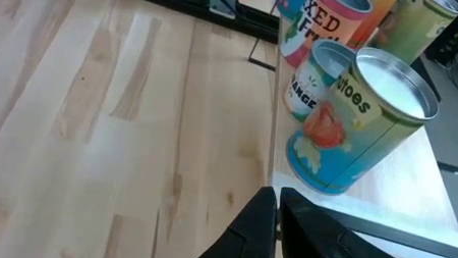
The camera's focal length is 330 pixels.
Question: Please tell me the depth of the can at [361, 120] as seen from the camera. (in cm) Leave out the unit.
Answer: 21.5

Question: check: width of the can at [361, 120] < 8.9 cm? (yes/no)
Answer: yes

